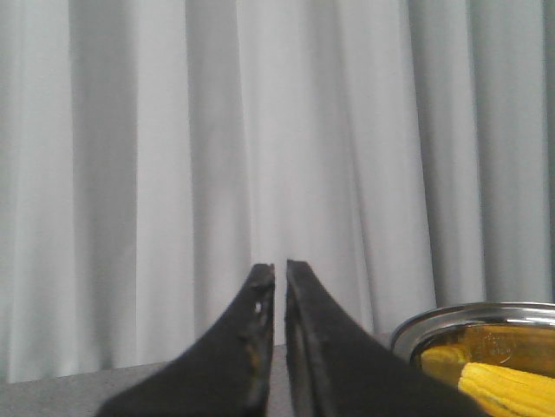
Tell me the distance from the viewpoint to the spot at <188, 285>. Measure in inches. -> 26.3 inches.
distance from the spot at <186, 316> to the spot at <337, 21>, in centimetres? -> 52.8 centimetres.
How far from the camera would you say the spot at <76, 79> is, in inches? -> 24.6 inches.
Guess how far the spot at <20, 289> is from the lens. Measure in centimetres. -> 63.6 centimetres.
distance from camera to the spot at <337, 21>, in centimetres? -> 69.3 centimetres.
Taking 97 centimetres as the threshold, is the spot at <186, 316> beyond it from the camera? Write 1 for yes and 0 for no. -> 0
